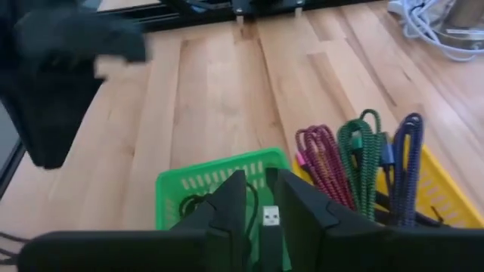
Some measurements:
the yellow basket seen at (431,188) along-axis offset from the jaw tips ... 7.2cm
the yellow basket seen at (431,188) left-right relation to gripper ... right
